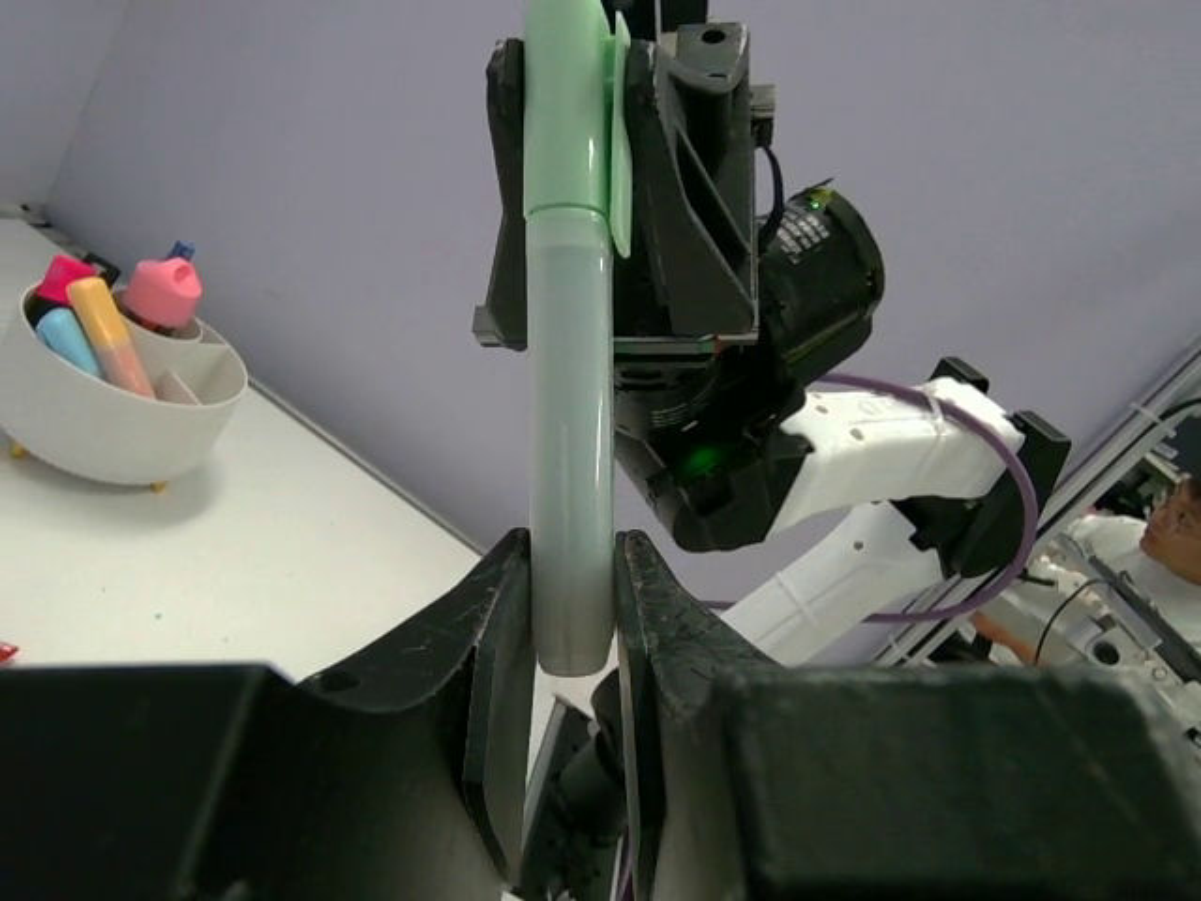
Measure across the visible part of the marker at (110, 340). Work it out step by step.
True size ≈ 7.7 cm
Opposite edges: (82, 280), (135, 392)
Size in the image = √((135 - 82)² + (392 - 280)²) = 124 px
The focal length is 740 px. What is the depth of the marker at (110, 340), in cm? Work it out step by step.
Distance from the camera = focal length · true size / size in the image = 740 · 7.7 / 124 = 46.0 cm
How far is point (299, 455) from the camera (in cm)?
71.5
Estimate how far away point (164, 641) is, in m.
0.460
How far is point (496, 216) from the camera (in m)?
0.731
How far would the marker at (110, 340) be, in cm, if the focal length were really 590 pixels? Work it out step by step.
Distance from the camera = focal length · true size / size in the image = 590 · 7.7 / 124 = 36.6 cm
